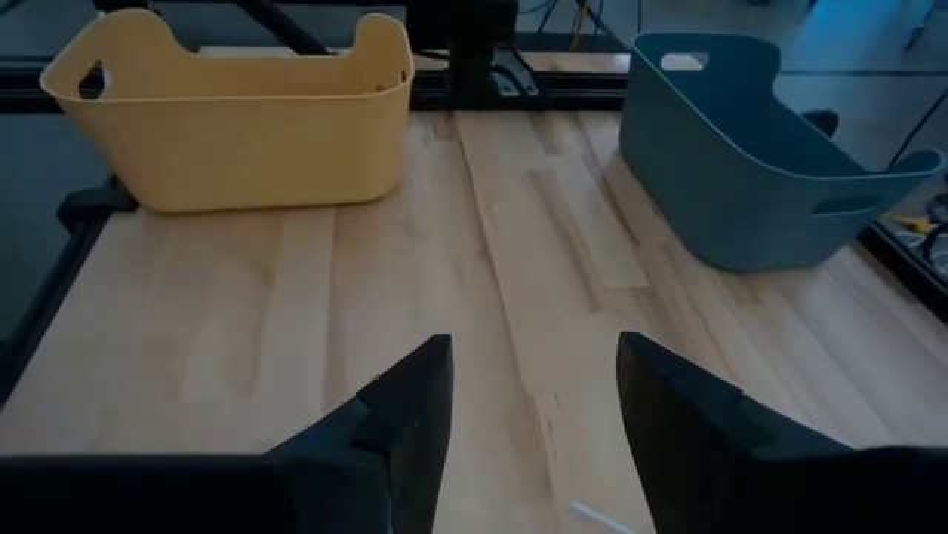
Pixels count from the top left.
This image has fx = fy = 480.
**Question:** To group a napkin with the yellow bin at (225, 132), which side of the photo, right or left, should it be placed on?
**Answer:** left

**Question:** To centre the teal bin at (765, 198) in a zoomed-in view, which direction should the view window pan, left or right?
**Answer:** right

